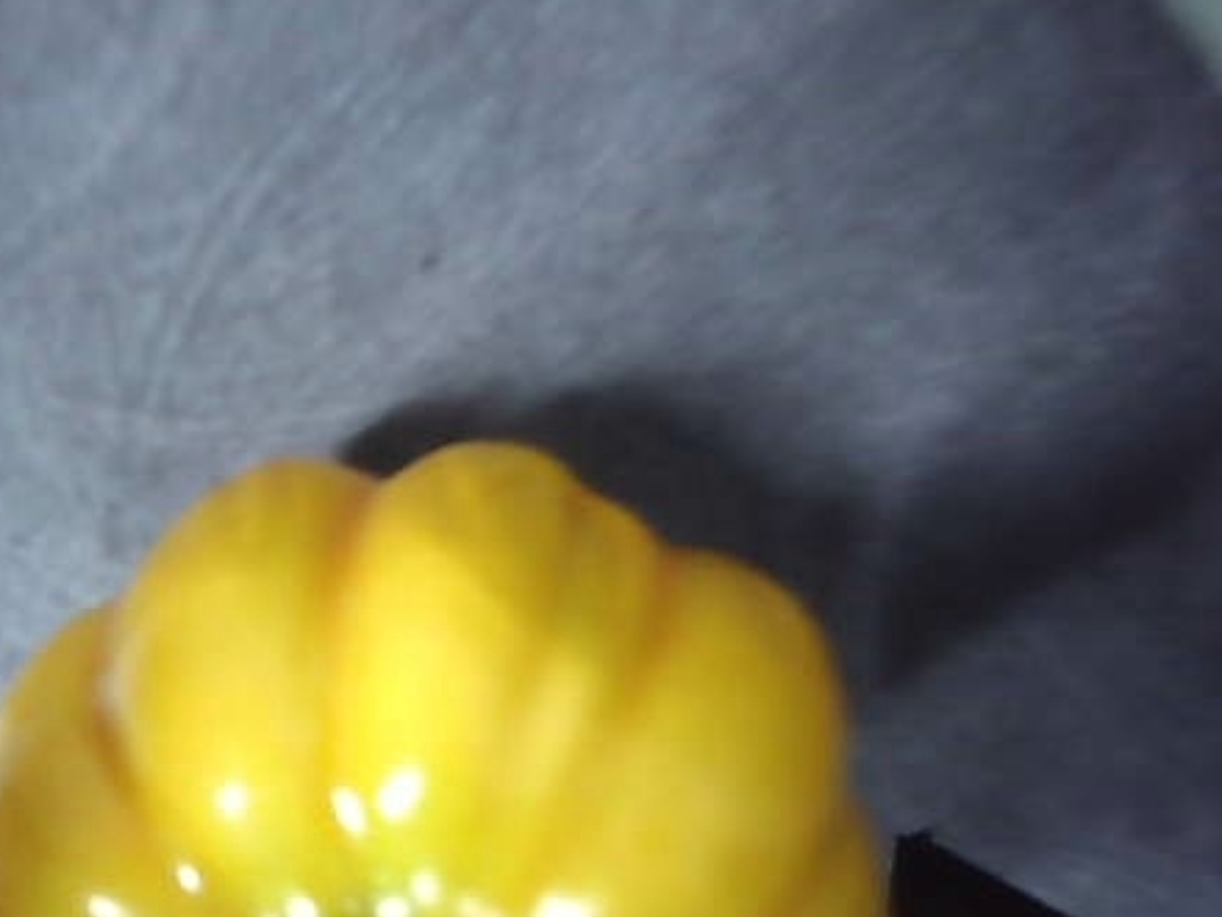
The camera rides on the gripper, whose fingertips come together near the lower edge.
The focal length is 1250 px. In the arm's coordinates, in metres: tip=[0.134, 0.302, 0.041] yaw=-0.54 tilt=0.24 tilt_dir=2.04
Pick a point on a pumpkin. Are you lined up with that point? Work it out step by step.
Pumpkin: at (415, 835)
Spot straight below the gripper: (435, 883)
Gap right in the image ≈ 0.004 m
Gap up in the image ≈ 0.020 m
Image right, in the arm's axes = (cos(yaw), sin(yaw)) = (cos(-0.54), sin(-0.54)) = (0.858, -0.514)
Image up, in the arm's axes = (-sin(yaw), cos(yaw)) = (0.514, 0.858)
Move = gap right × image right + gap up × image up = 0.004 × (0.858, -0.514) + 0.020 × (0.514, 0.858) = (0.014, 0.015) m
Target = tip + move = (0.134, 0.302) + (0.014, 0.015) = (0.148, 0.317) m
Length of the move = √(0.014² + 0.015²) = 0.021 m
Lined up (within 0.02 m)? 0.021 ≥ 0.02, so no
